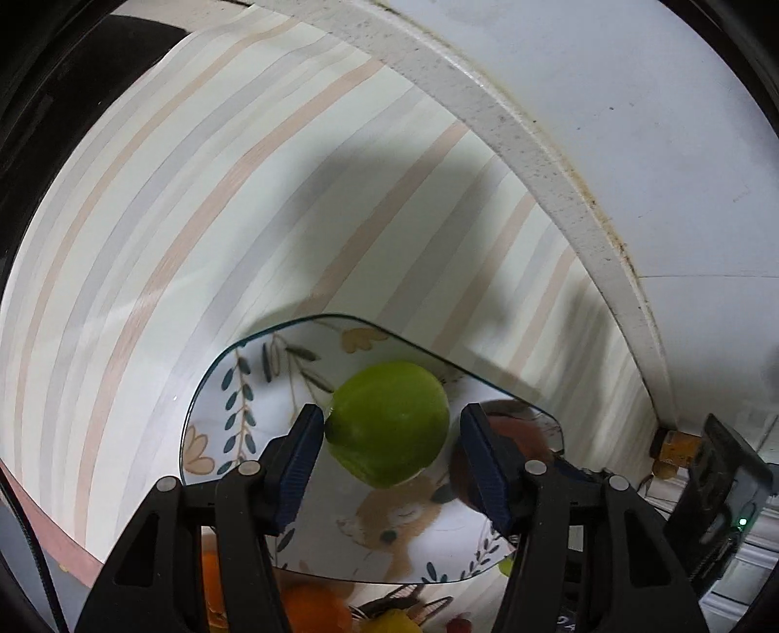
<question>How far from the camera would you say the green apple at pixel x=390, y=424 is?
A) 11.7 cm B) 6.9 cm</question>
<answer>A)</answer>
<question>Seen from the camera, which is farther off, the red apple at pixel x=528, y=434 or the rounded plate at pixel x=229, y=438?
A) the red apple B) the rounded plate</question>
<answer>A)</answer>
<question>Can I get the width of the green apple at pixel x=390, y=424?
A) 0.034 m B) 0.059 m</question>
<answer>B)</answer>
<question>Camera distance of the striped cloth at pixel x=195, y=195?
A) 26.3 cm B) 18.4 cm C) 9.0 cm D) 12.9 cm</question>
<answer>D)</answer>
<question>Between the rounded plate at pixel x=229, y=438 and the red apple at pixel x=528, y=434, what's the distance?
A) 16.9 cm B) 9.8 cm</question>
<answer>A)</answer>
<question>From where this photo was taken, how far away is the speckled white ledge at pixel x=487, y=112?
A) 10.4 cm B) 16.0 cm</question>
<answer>B)</answer>
